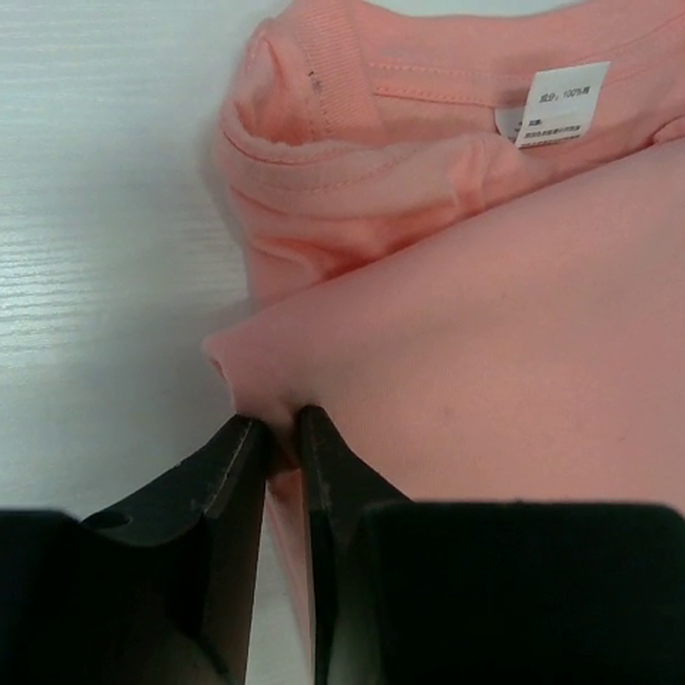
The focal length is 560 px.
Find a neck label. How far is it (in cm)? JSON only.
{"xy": [564, 103], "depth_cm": 16.3}
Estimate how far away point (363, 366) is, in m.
0.152
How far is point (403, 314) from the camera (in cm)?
15.1
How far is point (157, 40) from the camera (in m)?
0.148
